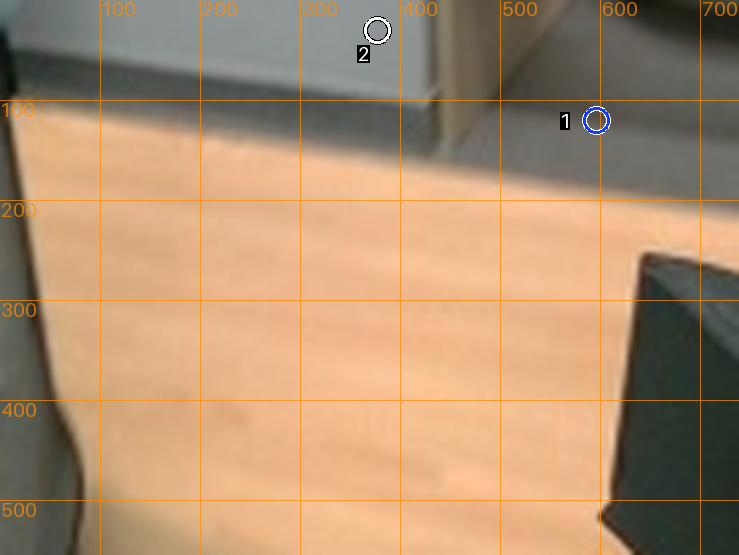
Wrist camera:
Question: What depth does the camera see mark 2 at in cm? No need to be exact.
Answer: 174 centimetres or so.

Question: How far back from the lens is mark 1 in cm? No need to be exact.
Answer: The camera is 182 centimetres from mark 1.

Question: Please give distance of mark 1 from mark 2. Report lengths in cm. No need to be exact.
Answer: Looks like 35 centimetres.

